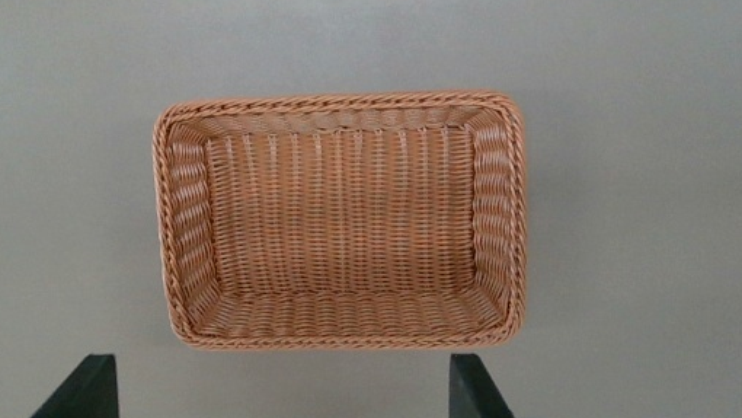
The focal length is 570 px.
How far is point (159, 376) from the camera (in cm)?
62.1
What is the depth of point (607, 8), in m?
0.55
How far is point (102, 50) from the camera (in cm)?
58.2
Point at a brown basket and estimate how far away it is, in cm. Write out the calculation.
Position in the image: (330, 220)
Edges: (161, 227), (524, 217)
Span in pixels = sqrt((524 - 161)**2 + (227 - 217)**2) = 363 px
Actual span ~ 33.6 cm
Distance from the camera = focal length * actual span / span in pixels = 570 * 33.6 / 363 = 52.8 cm
